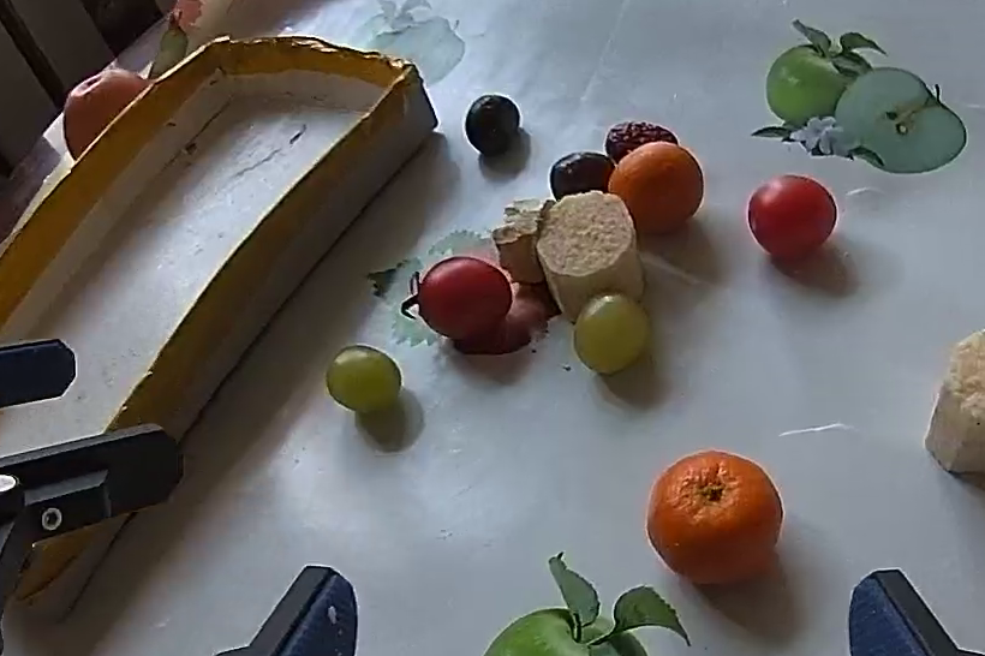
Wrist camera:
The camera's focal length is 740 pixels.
distance the green grape seen at 610,334 and the small orange seen at 716,502
~7.5 centimetres
quick check: the green grape seen at 610,334 or the small orange seen at 716,502 closer to cam?
The small orange is closest.
Any idea how wide the small orange seen at 716,502 is?
I'd say 3.4 centimetres.
Is the green grape seen at 610,334 more than 6 centimetres in width?
Nope
